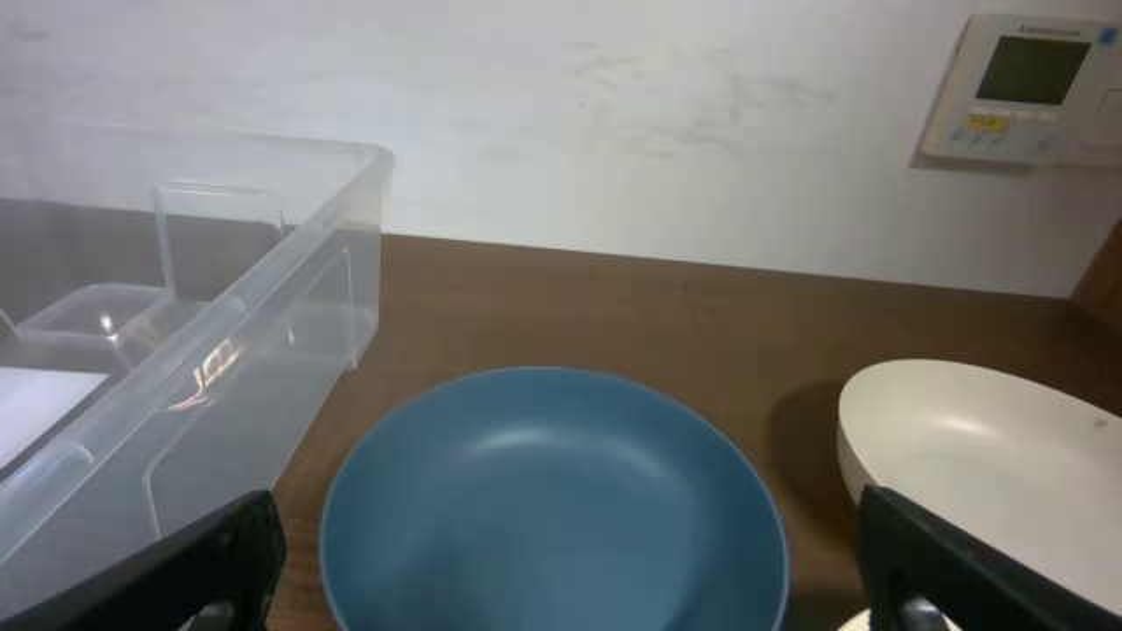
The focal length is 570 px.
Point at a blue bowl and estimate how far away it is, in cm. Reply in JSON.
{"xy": [553, 509], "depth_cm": 31.3}
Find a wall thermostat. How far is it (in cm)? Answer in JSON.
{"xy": [1028, 88], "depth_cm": 52.6}
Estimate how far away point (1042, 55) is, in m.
0.511
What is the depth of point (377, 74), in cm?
55.0
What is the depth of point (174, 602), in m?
0.071
